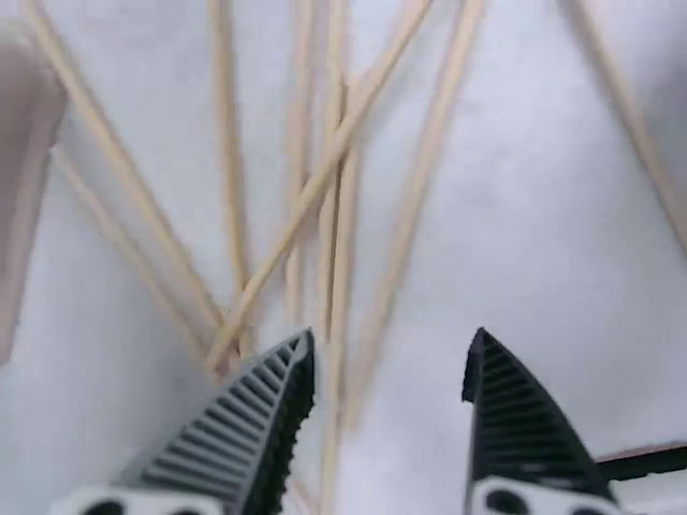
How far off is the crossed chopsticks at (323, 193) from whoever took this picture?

Looks like 17.2 cm.

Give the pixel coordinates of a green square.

No green square in view, so I can't say.

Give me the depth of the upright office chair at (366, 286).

I can't tell, because I don't see any upright office chair.

